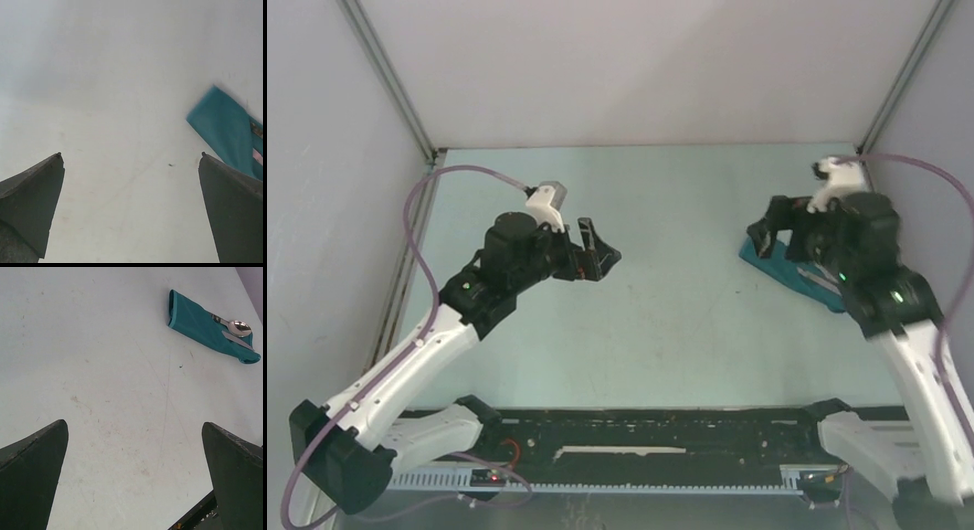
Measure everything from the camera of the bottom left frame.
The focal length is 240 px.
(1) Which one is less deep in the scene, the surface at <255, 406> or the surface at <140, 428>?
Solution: surface at <140, 428>
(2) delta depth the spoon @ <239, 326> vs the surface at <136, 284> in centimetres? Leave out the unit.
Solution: 9.3
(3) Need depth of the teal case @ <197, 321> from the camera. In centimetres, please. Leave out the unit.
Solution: 51.9
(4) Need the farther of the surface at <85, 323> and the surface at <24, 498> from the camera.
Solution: surface at <85, 323>
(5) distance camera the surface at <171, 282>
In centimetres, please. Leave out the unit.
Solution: 54.6
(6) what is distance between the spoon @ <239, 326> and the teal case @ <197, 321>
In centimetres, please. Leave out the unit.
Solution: 14.5
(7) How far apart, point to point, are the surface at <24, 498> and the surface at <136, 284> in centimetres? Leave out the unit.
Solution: 49.3
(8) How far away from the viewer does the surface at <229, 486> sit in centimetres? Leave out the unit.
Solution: 10.5
